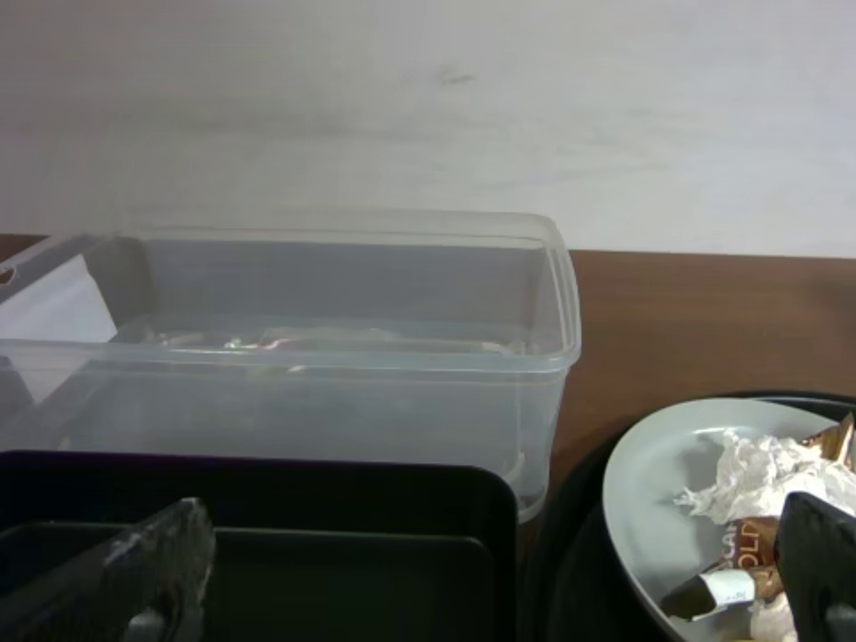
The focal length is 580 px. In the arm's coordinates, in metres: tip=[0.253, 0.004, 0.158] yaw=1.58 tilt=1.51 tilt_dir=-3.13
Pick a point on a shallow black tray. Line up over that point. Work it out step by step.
Shallow black tray: at (580, 605)
Where the gripper would land: below the picture
Offset right in the picture ≈ 0.042 m
Offset up in the picture ≈ 0.100 m
Picture right, in the arm's axes = (cos(yaw), sin(yaw)) = (cos(1.58), sin(1.58)) = (-0.009, 1.000)
Picture up, in the arm's axes = (-sin(yaw), cos(yaw)) = (-1.000, -0.009)
Move = offset right × picture right + offset up × picture up = 0.042 × (-0.009, 1.000) + 0.100 × (-1.000, -0.009) = (-0.100, 0.041) m
Goal = tip + move = (0.253, 0.004) + (-0.100, 0.041) = (0.153, 0.045) m
Length of the move = √((-0.100)² + 0.041²) = 0.108 m
Lined up to begin with (within 0.02 m)? 0.108 ≥ 0.02, so no
